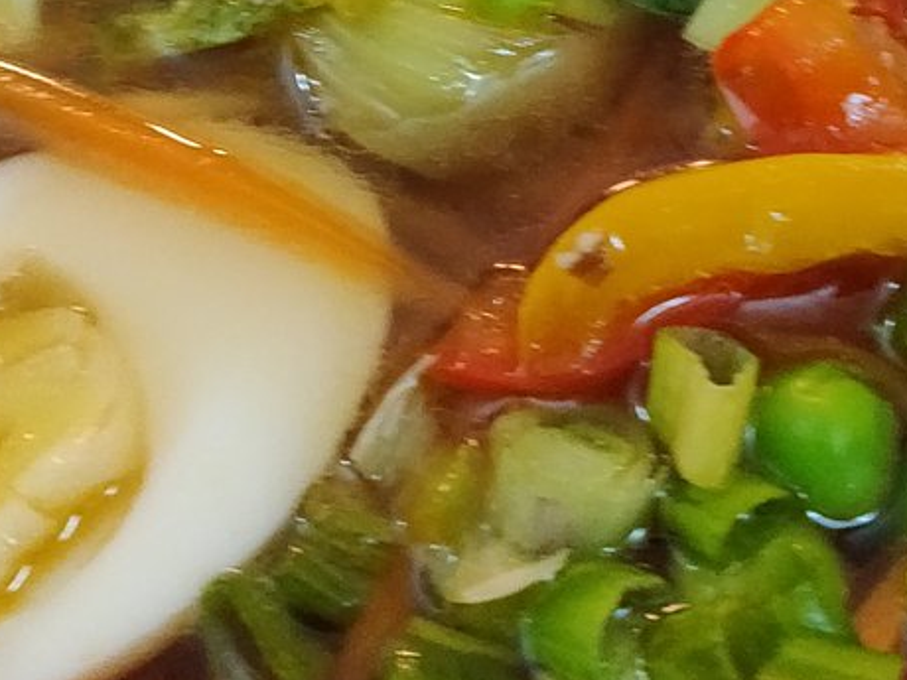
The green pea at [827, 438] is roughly 1.0cm across.
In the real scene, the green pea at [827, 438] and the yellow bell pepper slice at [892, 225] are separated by 1.7cm, point to point.
